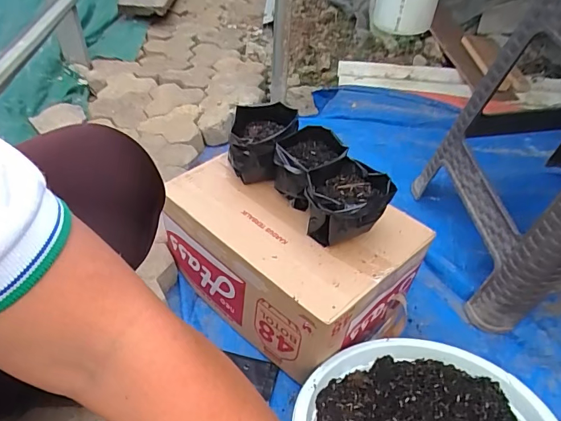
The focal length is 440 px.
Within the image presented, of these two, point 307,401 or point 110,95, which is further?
point 110,95

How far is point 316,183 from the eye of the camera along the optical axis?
0.650m

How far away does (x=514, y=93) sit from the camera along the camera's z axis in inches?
49.68

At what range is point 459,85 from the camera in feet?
4.249

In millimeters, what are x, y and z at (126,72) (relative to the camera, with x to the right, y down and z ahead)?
(-493, -430, 1423)

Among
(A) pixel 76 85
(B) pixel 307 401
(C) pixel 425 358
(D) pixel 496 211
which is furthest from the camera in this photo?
(A) pixel 76 85

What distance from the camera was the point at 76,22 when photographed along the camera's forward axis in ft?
4.734

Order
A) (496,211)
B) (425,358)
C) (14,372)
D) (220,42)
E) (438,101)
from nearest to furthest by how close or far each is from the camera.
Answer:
(14,372) → (425,358) → (496,211) → (438,101) → (220,42)

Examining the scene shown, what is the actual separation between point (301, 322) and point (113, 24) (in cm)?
152.3

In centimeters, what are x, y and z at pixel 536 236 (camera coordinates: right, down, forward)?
(34.9, 4.1, 63.6)

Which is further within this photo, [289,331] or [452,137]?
[452,137]

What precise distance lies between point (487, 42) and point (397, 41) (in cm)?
26.5

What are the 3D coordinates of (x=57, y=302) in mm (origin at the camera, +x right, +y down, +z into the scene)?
(-99, 41, 183)

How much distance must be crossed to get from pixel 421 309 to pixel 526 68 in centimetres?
96.2

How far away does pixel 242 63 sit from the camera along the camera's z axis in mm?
1470

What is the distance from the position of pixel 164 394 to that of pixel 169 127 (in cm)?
106.4

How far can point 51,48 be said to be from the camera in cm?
144.5

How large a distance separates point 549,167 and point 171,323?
1014 millimetres

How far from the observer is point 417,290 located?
32.23 inches

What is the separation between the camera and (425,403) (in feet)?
1.970

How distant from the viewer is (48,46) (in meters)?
1.447

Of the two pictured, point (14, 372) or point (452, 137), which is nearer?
point (14, 372)

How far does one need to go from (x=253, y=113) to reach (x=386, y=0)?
32.3cm
